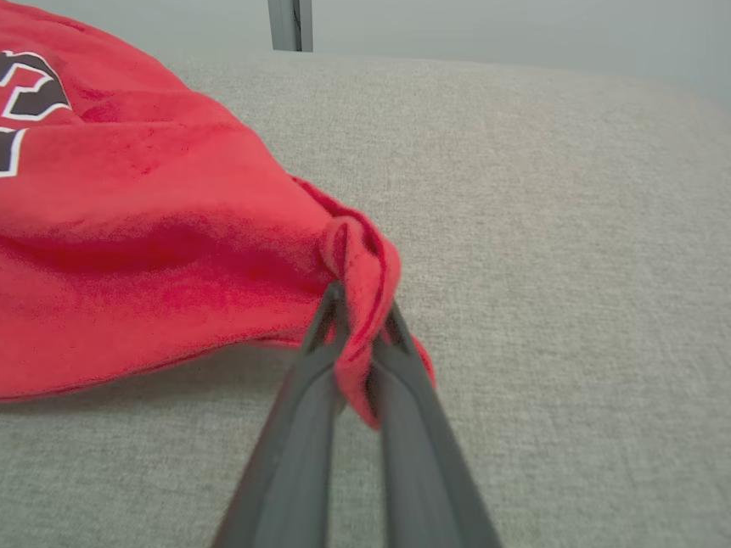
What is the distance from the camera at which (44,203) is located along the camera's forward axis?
141 millimetres

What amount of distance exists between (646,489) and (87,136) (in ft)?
0.758

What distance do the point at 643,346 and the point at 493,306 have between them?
2.28 inches

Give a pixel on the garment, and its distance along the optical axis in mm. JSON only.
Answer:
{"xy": [76, 214], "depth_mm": 138}

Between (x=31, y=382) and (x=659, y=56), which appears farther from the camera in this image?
(x=659, y=56)

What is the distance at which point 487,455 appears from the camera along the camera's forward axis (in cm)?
13.1

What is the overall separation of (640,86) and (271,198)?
36.1 cm

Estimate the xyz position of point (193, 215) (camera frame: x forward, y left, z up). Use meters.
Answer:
(0.131, 0.054, 0.019)

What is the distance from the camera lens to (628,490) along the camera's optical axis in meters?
0.125

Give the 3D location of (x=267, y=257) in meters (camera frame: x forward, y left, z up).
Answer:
(0.131, 0.031, 0.005)

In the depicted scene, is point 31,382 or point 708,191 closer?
point 31,382

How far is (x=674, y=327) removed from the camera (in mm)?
165

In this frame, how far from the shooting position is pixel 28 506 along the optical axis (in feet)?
0.380

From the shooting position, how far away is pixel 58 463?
12.3 cm

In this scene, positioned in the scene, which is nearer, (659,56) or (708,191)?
(708,191)

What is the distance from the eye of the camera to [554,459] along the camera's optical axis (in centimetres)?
13.1

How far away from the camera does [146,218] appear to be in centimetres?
13.3

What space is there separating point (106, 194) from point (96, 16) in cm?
66.2
